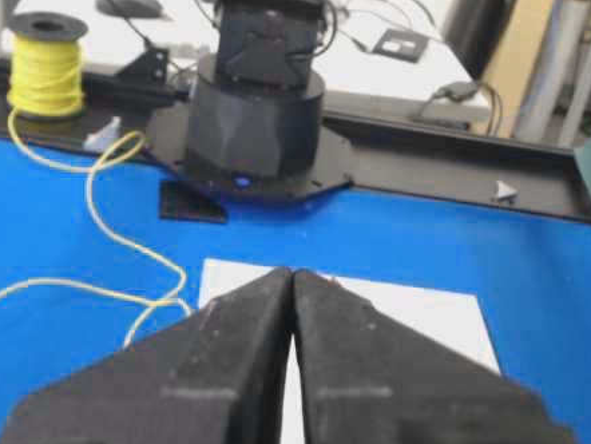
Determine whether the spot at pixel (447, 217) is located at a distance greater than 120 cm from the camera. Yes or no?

no

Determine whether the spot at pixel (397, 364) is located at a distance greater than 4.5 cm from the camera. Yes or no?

yes

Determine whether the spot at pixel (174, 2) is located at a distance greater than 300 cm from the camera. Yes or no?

no

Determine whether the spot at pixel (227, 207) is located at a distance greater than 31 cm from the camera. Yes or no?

yes

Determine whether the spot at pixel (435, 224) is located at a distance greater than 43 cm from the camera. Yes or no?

yes

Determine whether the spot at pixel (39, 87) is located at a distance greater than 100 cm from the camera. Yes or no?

no

